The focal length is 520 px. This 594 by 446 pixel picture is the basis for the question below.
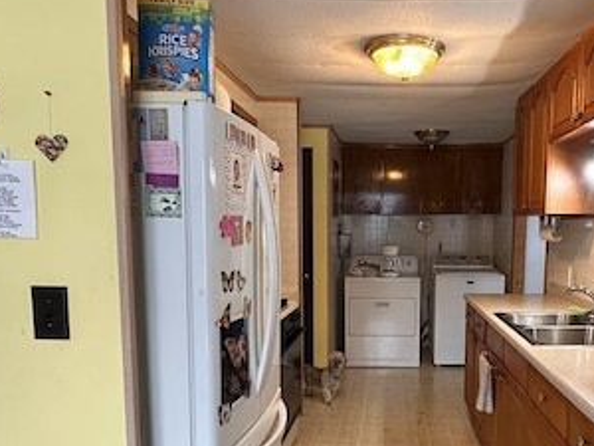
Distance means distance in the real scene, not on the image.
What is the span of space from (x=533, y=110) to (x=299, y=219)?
5.38 ft

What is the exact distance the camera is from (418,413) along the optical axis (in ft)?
11.5

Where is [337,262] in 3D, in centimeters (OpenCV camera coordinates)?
(44, 42, 524)

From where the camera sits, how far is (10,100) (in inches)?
53.6

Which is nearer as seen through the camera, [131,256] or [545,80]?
[131,256]

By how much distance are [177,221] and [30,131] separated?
364mm

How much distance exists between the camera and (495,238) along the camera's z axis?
17.1ft

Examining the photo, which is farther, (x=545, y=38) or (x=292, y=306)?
(x=292, y=306)

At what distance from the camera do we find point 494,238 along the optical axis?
5.27 meters

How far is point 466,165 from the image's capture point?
5186mm

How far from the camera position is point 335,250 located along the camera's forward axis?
5.04m

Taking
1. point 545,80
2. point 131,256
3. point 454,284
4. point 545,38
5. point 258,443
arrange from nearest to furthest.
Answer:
point 131,256, point 258,443, point 545,38, point 545,80, point 454,284

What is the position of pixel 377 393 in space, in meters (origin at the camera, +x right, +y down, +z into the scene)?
(0.65, 1.36, 3.98)

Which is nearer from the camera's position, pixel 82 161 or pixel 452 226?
pixel 82 161

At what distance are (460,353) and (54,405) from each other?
3980 millimetres

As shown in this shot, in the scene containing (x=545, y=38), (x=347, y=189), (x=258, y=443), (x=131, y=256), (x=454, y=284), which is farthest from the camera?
(x=347, y=189)

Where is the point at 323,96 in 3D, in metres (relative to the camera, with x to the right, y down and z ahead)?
(0.21, -0.79, 3.49)

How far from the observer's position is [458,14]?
206 centimetres

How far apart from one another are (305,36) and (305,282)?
2.27m

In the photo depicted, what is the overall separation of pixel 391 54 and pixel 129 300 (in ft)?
5.20

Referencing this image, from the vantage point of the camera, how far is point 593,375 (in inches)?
58.4

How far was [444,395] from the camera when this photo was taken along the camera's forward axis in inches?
152

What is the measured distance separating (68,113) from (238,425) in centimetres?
91
